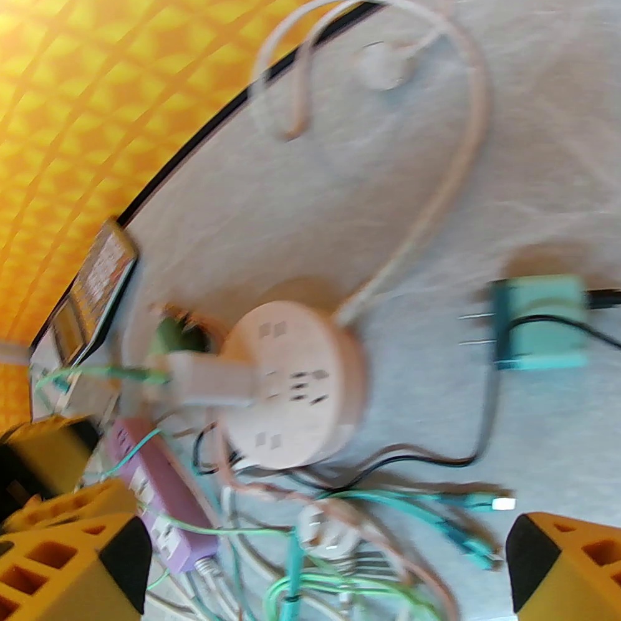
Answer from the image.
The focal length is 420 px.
<question>Suppose a haze effect is added that grows stronger toward the bottom of the picture; which of the socket near 295,388 or the purple power strip near 159,500 looks hazier?</question>
<answer>The purple power strip.</answer>
<question>Turn this photo 90° to the right: does the purple power strip near 159,500 end up above or below the socket near 295,388?</question>
<answer>Above.</answer>
<question>Within the frame, could more equal-width items be lined up side by side to the right of the purple power strip near 159,500 than to its left?</question>
<answer>Yes.</answer>
